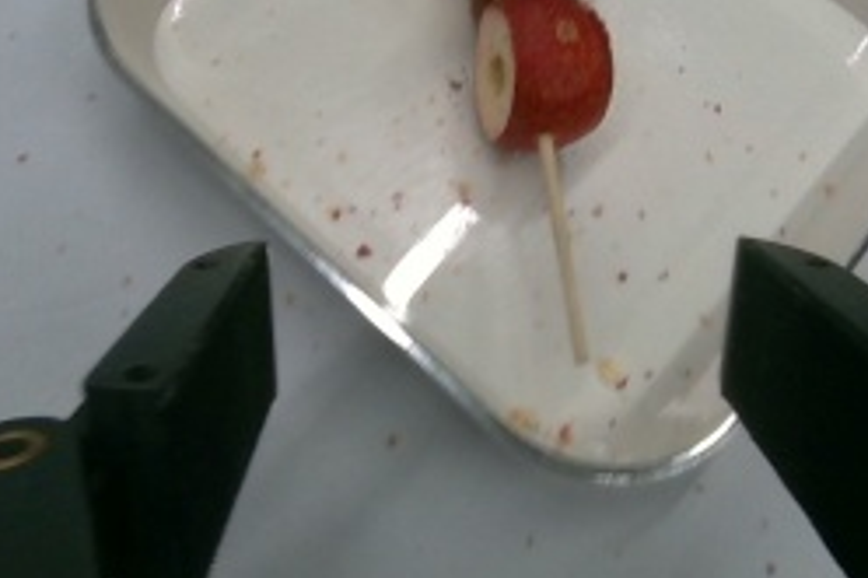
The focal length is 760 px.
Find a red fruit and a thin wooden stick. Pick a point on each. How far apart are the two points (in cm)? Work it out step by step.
Red fruit: pixel (547, 75), depth ≈ 14.0 cm
Thin wooden stick: pixel (547, 138), depth ≈ 14.5 cm
Gap across the image ≈ 1.1 cm
Depth gap = 14.5 - 14.0 = 0.5 cm
Total distance = √(gap across the image² + depth gap²) = √(1.1² + 0.5²) = 1.2 cm
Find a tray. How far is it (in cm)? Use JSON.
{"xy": [281, 22], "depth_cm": 16.6}
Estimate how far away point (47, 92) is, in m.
0.16
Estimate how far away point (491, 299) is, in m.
0.15
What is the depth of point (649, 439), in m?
0.14
